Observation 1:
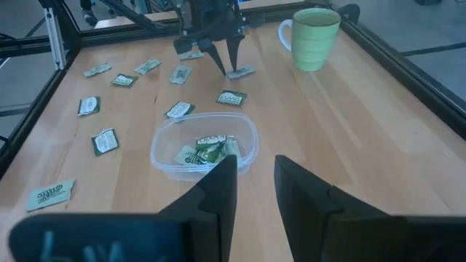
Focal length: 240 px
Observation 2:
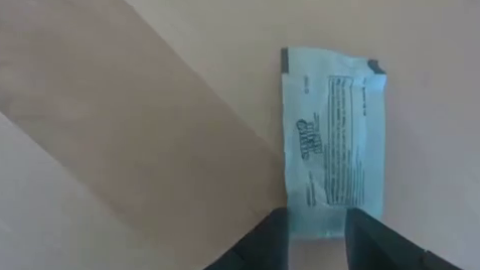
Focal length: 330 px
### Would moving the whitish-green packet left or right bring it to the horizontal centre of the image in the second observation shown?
left

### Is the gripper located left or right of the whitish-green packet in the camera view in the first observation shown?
right

